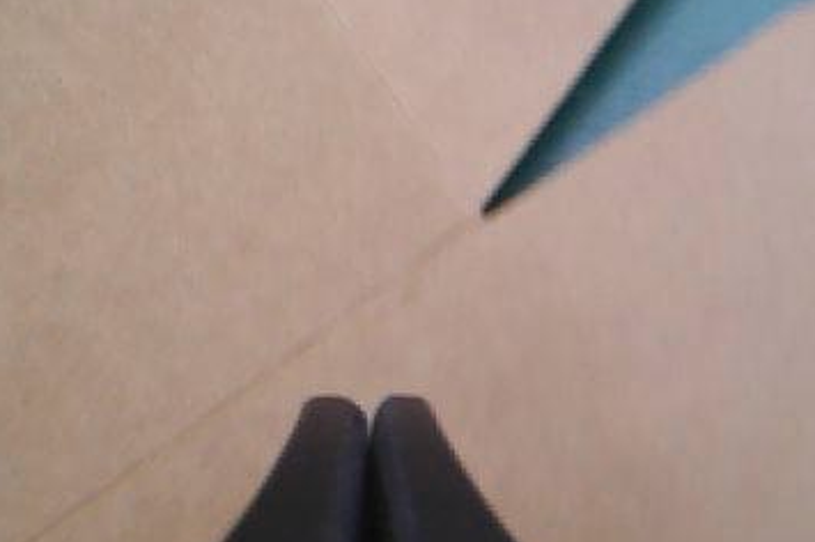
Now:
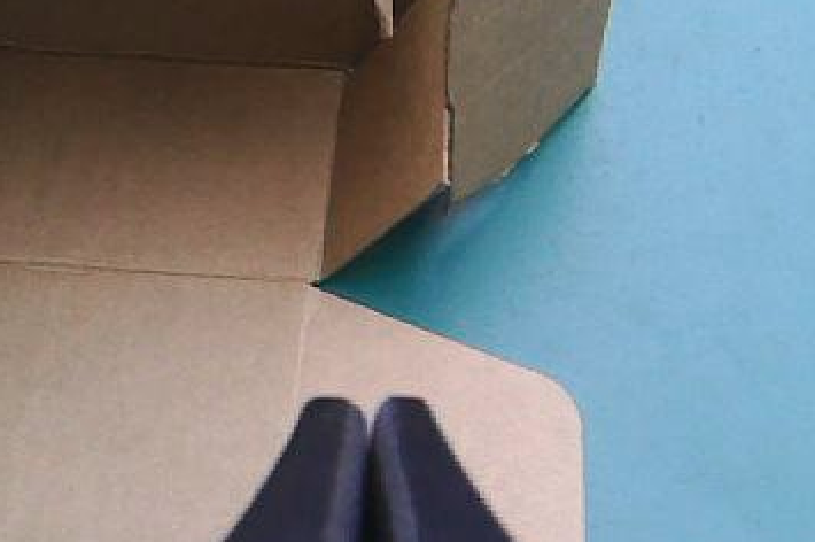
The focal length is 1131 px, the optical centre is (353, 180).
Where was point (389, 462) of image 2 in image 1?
on the gripper
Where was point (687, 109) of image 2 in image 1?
out of view
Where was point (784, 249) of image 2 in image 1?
out of view
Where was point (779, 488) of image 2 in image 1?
out of view
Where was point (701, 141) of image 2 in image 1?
out of view
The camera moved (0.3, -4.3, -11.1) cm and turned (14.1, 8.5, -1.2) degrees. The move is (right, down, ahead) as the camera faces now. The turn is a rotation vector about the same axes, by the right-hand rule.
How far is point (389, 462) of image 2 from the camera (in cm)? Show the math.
Match in image 1: it moves with the camera, so can't triangulate
Estimated depth ≈ 10.1 cm
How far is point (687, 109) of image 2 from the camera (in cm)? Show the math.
Match in image 1: out of view, so can't triangulate
Estimated depth ≈ 44.7 cm
